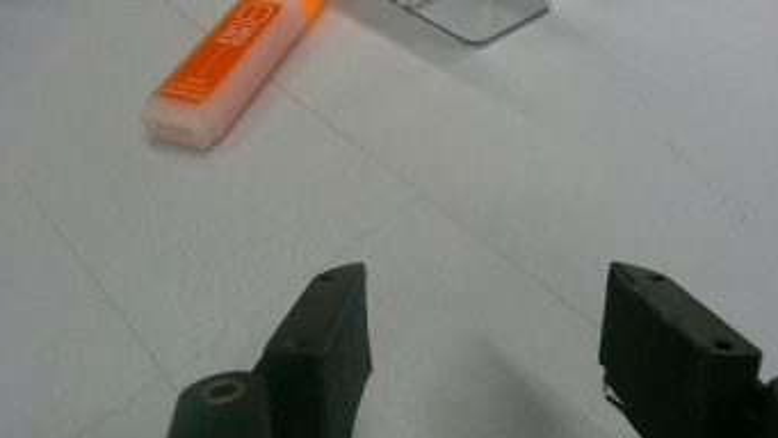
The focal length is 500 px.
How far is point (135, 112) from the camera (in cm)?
18.6
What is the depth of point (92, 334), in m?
0.13
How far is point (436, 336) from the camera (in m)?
0.14
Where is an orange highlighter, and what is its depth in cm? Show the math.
Position in the image: (233, 60)
Edge pixels: (200, 41), (259, 87)
Size in pixels = √((259 − 200)² + (87 − 41)²) = 75 px
Real size ≈ 2.6 cm
Distance = focal length × real size ÷ size in pixels = 500 × 2.6 ÷ 75 = 17.3 cm
